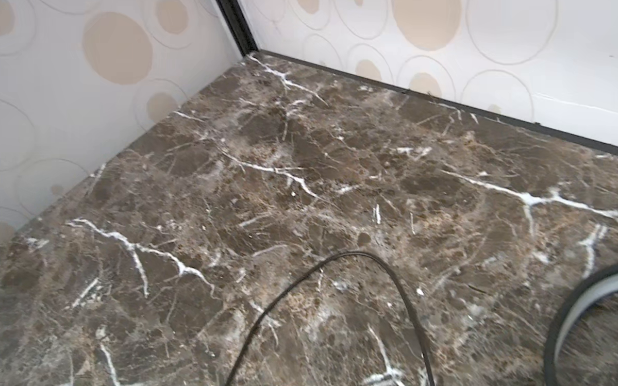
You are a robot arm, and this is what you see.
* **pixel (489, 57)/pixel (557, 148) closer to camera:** pixel (557, 148)
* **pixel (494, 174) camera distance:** 0.365 m
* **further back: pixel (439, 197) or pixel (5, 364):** pixel (5, 364)
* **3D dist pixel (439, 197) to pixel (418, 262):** 0.082 m
